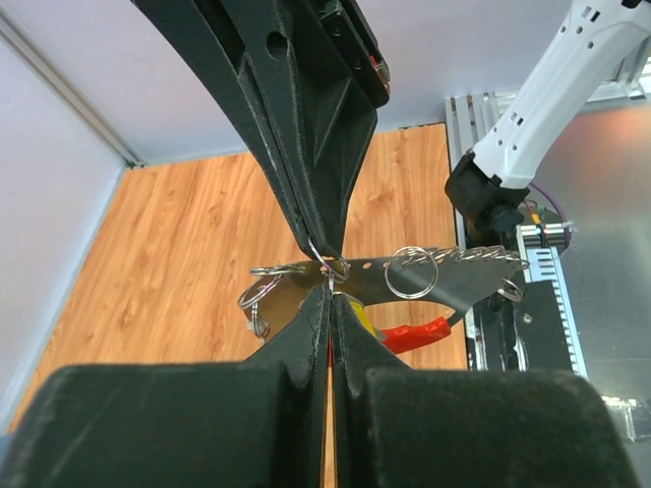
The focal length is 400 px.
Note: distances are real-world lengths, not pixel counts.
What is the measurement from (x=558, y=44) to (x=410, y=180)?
0.334 m

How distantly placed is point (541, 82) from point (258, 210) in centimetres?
49.6

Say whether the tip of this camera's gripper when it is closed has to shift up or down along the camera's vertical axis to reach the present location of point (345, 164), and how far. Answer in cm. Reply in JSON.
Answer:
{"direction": "up", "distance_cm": 5.7}

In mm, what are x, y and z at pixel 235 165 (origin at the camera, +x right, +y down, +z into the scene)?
(-198, -170, 818)

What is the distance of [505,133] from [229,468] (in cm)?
46.8

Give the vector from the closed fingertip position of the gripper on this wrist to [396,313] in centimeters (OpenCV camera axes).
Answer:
(8.5, 6.8, 37.3)

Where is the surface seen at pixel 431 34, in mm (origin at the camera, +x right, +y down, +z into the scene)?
(165, -353, 650)

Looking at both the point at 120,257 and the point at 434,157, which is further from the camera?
the point at 120,257

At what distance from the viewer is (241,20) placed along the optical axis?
140 mm

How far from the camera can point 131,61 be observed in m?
0.731

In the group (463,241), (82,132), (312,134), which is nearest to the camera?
(312,134)

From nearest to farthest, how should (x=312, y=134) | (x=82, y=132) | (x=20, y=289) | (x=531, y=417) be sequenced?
(x=531, y=417) → (x=312, y=134) → (x=20, y=289) → (x=82, y=132)

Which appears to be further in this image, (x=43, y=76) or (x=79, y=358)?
(x=43, y=76)

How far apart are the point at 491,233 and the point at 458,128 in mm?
279

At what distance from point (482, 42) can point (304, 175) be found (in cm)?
65.0

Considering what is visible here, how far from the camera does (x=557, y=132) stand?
0.409 metres

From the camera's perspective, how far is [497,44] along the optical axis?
65.8 cm

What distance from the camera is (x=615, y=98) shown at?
0.660 metres

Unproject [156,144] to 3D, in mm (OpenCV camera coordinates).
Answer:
(-405, -237, 911)

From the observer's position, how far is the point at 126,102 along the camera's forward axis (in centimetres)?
81.3

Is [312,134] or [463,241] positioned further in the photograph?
[463,241]

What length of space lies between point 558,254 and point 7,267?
34.48 inches

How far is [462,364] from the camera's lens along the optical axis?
0.503 meters

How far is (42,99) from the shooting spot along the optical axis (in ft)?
2.461

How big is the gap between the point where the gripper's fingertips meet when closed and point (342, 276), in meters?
0.020

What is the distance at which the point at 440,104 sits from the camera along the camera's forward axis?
2.503 ft

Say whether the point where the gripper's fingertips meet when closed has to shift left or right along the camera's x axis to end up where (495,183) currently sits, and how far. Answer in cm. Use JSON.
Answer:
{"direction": "right", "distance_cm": 18.6}
